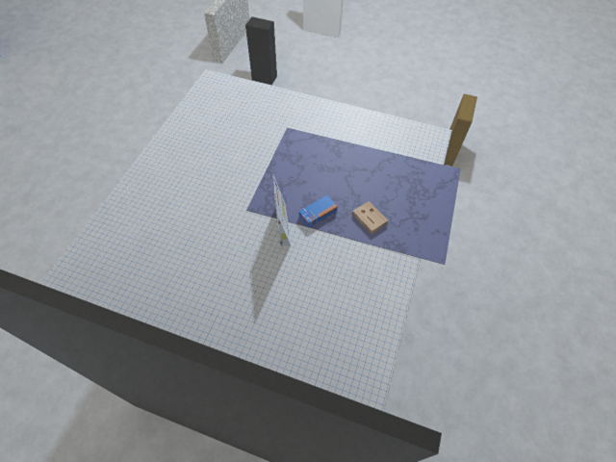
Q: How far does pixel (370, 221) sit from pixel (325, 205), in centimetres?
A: 12.1
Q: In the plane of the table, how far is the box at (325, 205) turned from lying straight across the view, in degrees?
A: 35
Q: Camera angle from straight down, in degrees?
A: 33
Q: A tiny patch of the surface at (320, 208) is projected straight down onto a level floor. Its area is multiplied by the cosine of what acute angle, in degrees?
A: 1
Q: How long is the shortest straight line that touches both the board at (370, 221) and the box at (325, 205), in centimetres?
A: 4.0
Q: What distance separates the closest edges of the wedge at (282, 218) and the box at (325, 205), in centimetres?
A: 3.0
